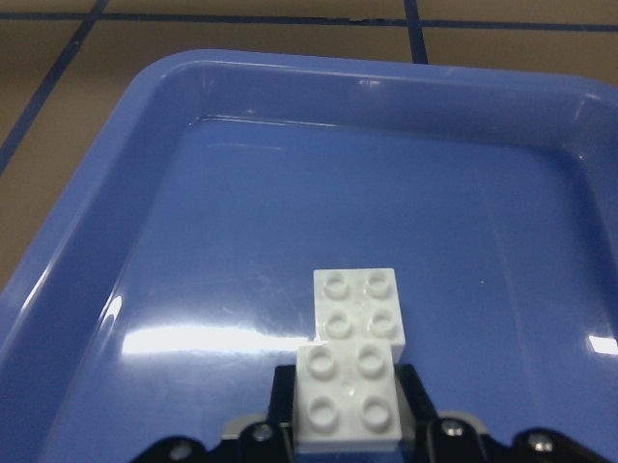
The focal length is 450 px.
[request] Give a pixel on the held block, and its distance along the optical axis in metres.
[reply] (346, 396), 0.143 metres
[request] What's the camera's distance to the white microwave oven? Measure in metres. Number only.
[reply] No white microwave oven in view
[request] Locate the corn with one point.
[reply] Not found
